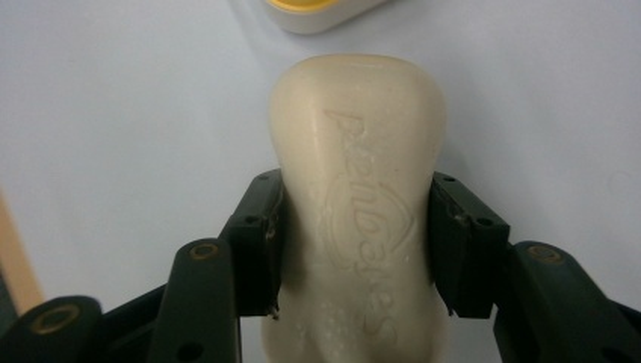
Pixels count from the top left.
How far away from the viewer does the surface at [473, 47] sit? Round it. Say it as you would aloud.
sixteen centimetres
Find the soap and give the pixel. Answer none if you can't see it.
[360, 188]
